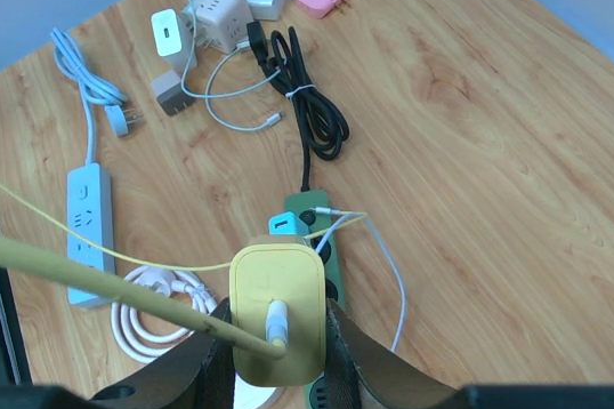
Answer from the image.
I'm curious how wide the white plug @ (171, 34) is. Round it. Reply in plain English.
Around 4 cm across.

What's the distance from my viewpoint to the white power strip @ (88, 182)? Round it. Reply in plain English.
Estimated at 52 cm.

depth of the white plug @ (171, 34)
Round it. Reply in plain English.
It's roughly 53 cm from the lens.

